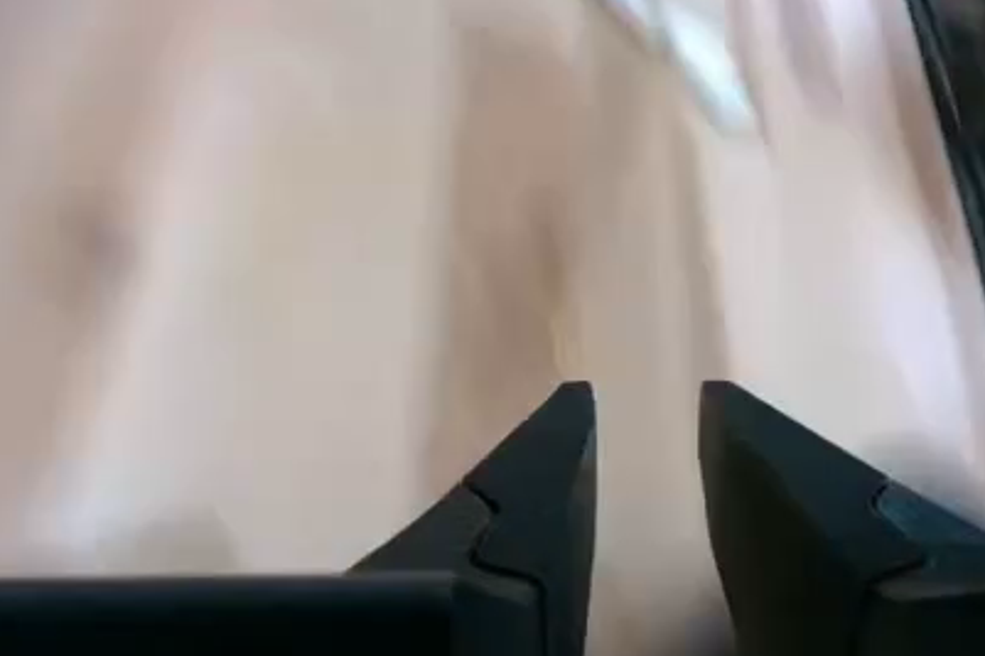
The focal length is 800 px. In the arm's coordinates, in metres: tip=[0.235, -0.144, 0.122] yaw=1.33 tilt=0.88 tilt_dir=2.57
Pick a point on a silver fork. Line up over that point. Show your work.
Silver fork: at (647, 6)
Going straight down, the gripper lands at: (440, 551)
Error right in the image ≈ 0.070 m
Error up in the image ≈ 0.224 m
Image right, in the arm's axes = (cos(yaw), sin(yaw)) = (cos(1.33), sin(1.33)) = (0.238, 0.971)
Image up, in the arm's axes = (-sin(yaw), cos(yaw)) = (-0.971, 0.238)
Move = error right × image right + error up × image up = 0.070 × (0.238, 0.971) + 0.224 × (-0.971, 0.238) = (-0.201, 0.121) m
Goal = tip + move = (0.235, -0.144) + (-0.201, 0.121) = (0.034, -0.023) m
Distance to move = √((-0.201)² + 0.121²) = 0.235 m
Lined up before the move (within 0.02 m)? 0.235 ≥ 0.02, so no
